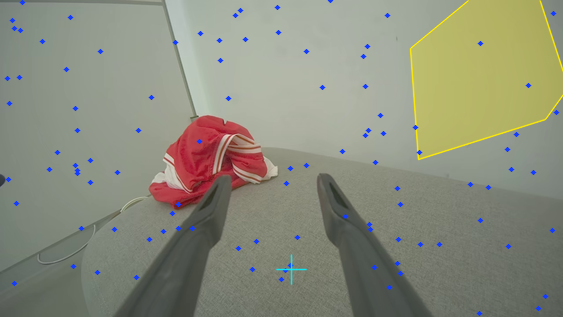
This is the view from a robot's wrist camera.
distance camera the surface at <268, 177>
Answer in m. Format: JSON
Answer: {"estimate_m": 0.427}
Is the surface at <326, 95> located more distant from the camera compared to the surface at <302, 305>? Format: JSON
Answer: {"estimate": true}
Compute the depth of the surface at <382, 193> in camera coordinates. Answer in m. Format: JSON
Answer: {"estimate_m": 0.339}
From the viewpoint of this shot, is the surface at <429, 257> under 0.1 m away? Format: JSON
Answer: {"estimate": false}
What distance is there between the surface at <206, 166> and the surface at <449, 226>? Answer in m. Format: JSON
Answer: {"estimate_m": 0.379}
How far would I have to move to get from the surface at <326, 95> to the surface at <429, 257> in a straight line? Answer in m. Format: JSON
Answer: {"estimate_m": 0.568}
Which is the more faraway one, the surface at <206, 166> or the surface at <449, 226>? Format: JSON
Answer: {"estimate": "surface at <206, 166>"}
